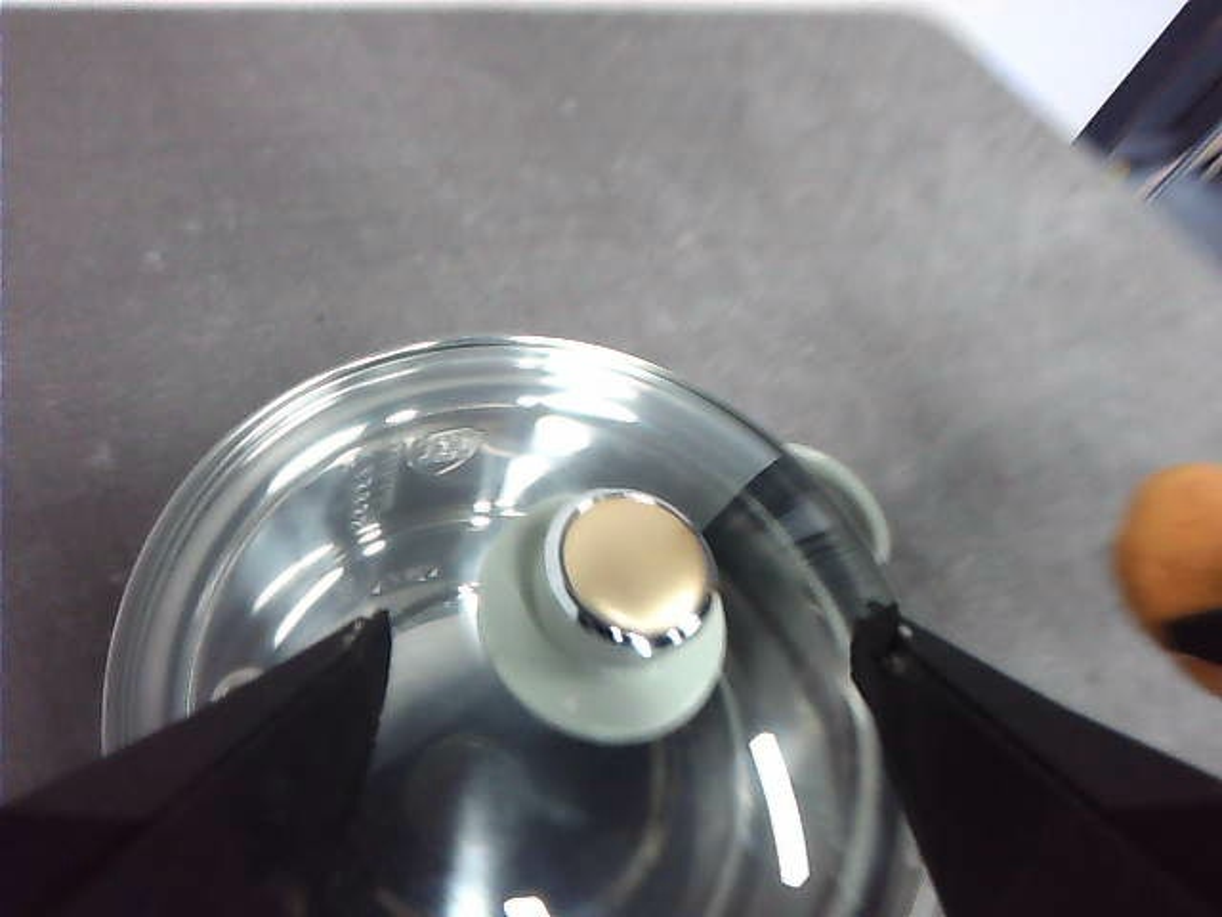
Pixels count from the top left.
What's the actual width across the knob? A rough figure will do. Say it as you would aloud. Sixty-three millimetres.
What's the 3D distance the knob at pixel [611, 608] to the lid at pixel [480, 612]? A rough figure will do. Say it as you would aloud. Forty-two millimetres.
